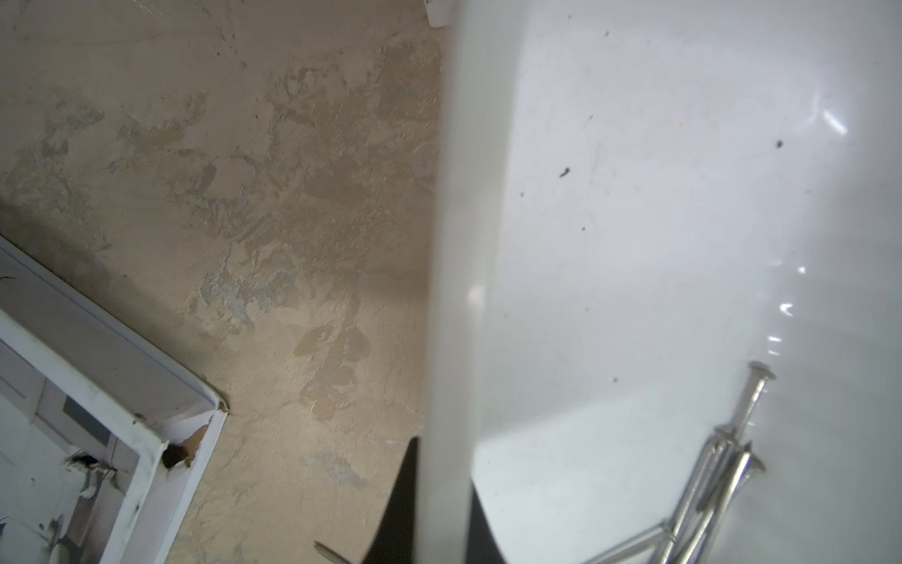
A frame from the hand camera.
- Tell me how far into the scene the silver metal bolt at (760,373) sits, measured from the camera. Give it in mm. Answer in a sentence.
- The silver metal bolt at (760,373) is at a depth of 129 millimeters.
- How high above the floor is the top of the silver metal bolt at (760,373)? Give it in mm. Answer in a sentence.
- Measured up from the floor, the highest point of the silver metal bolt at (760,373) is at 24 millimeters.
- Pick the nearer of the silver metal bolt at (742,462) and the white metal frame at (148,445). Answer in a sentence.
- In the comparison between the silver metal bolt at (742,462) and the white metal frame at (148,445), the closer to the camera is the silver metal bolt.
